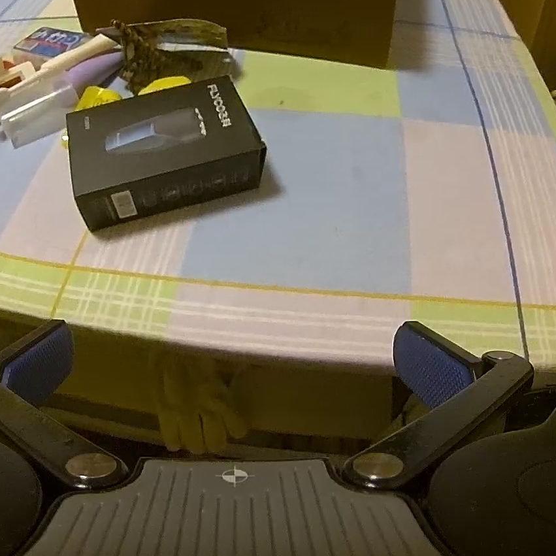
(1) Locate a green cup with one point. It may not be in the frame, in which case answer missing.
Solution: missing
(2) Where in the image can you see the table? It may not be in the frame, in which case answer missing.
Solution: (366,200)
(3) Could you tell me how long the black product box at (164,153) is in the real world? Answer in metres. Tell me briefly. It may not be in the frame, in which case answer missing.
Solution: Around 0.128 m long.
